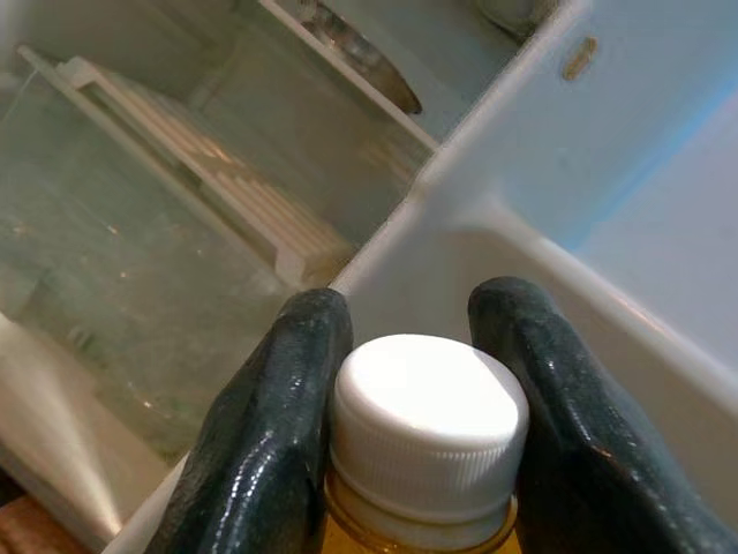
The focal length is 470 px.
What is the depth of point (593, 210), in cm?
19.0
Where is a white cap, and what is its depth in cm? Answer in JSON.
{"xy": [431, 412], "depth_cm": 6.2}
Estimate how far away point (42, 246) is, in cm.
44.9
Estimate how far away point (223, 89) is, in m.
0.654
